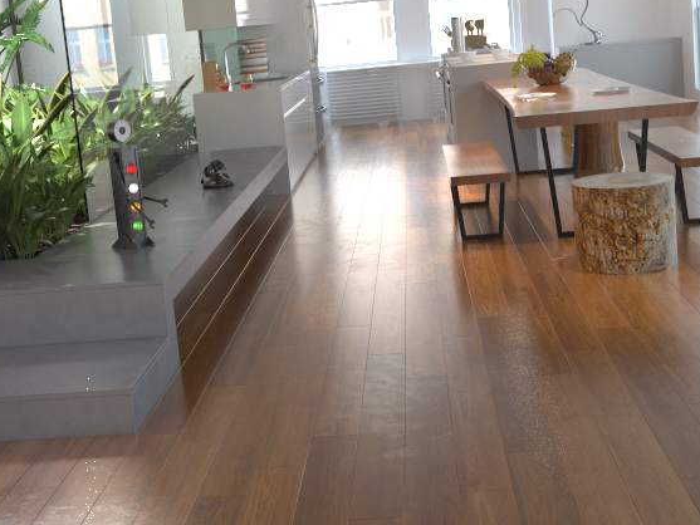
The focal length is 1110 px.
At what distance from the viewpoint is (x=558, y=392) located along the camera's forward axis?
3688mm

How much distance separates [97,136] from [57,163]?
26 cm

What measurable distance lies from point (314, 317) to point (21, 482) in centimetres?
180

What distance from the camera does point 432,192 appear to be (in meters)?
7.86

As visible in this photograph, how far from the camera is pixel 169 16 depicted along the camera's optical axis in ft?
25.3

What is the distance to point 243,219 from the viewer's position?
24.5ft

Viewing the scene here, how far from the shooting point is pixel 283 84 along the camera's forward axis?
8478mm

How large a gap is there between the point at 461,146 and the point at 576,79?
109cm

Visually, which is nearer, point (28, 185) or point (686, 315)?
point (686, 315)

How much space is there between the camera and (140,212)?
467 centimetres

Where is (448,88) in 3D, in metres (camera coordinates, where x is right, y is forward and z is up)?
(0.86, 9.80, 1.54)

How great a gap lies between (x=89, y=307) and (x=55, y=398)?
62 cm

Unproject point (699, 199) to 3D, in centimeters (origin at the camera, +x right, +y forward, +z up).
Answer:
(209, 676, 38)

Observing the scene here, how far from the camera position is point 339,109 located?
13.2 m

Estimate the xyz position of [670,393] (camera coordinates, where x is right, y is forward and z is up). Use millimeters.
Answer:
(1010, 3594, -411)

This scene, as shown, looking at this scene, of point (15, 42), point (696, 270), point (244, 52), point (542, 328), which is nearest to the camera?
point (542, 328)

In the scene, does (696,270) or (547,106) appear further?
(547,106)

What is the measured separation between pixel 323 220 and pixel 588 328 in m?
3.06

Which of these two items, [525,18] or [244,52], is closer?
[244,52]

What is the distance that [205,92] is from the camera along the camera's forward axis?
8.45m

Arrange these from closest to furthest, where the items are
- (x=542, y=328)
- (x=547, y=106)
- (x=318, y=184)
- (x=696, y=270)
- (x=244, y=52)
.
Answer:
(x=542, y=328), (x=696, y=270), (x=547, y=106), (x=318, y=184), (x=244, y=52)

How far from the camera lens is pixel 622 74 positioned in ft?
39.9

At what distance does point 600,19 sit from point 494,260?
7.63 meters
